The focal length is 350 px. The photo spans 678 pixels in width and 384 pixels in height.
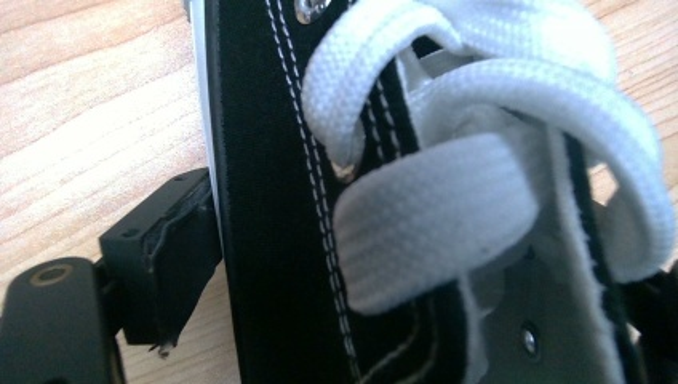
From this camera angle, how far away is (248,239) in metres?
0.082

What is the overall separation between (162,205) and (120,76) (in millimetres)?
53

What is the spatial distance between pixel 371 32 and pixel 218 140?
0.047 meters

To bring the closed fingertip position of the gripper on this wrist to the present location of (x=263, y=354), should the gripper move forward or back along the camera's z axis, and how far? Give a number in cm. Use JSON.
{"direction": "back", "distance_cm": 2.1}

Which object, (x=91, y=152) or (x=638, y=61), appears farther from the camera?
(x=638, y=61)

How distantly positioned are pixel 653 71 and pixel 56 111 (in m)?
0.201

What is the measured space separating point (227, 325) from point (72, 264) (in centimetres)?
5.6

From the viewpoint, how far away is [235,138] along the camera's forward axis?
0.077 metres

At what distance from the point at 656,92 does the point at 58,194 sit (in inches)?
8.10

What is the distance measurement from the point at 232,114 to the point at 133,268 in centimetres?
3.7

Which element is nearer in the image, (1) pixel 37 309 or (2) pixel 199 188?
(1) pixel 37 309

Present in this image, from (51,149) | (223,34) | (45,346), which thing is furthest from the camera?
(51,149)

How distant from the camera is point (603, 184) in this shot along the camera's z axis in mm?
125

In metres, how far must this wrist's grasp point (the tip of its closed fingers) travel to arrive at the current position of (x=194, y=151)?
0.051

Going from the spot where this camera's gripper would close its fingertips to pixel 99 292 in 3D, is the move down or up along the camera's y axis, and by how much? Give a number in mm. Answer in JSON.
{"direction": "down", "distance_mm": 23}

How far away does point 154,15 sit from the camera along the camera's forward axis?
0.105 metres

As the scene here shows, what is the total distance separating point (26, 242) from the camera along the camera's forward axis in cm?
10.4

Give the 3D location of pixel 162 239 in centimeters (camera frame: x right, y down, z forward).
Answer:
(-3.6, 1.0, 7.0)

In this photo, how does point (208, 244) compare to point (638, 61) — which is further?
point (638, 61)

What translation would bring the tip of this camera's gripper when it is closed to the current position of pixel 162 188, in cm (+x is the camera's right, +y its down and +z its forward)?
(-4.9, 0.4, -2.0)

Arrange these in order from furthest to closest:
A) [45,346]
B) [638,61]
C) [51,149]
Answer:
1. [638,61]
2. [51,149]
3. [45,346]

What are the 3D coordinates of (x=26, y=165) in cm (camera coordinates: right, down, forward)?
(-9.3, -0.8, 10.3)

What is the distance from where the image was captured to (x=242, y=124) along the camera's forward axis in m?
0.076

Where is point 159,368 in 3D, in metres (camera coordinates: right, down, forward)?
(-0.057, 0.056, 0.110)

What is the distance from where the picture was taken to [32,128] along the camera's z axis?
102 millimetres

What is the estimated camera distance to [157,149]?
0.107 meters

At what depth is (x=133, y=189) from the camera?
106 millimetres
